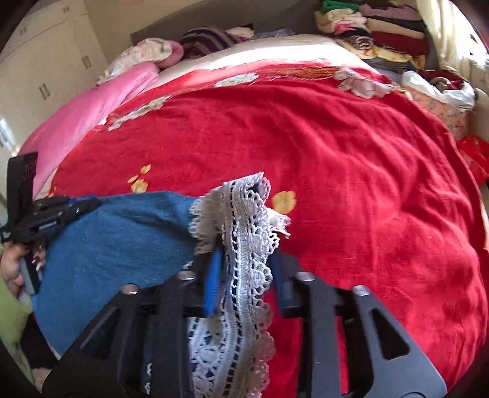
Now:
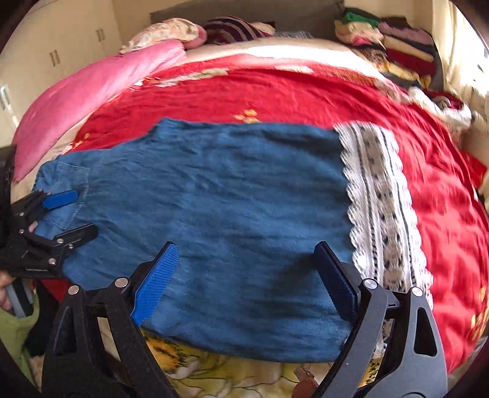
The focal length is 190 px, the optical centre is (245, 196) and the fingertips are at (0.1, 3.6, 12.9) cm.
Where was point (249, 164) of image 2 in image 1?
[109, 252]
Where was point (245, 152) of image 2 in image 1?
[108, 239]
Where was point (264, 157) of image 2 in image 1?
[118, 245]
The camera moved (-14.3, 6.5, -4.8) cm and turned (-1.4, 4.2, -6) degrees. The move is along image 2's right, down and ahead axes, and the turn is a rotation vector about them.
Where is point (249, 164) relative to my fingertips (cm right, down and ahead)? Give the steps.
Match in image 1: (109, 252)
Lens distortion: too large to triangulate
Estimated depth ≈ 17.1 cm
Right of the camera = (x - centre x) · depth / focal length = (249 - 245) · 17.1 / 190 = 0.4 cm
Down from the camera = (y - centre y) · depth / focal length = (164 - 196) · 17.1 / 190 = -2.9 cm
Offset = (right, down, depth) - fingertips = (0.4, -2.9, 17.1) - (0.1, 3.6, 12.9) = (0.3, -6.5, 4.2) cm
If I closed now, would that point be between the fingertips? no
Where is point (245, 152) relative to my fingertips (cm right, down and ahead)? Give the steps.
Match in image 1: (108, 239)
Lens distortion: too large to triangulate
Estimated depth ≈ 18.0 cm
Right of the camera = (x - centre x) · depth / focal length = (245 - 245) · 18.0 / 190 = 0.0 cm
Down from the camera = (y - centre y) · depth / focal length = (152 - 196) · 18.0 / 190 = -4.2 cm
Offset = (right, down, depth) - fingertips = (0.0, -4.2, 18.0) - (0.1, 3.6, 12.9) = (-0.1, -7.8, 5.1) cm
If I closed now, would that point be between the fingertips? no
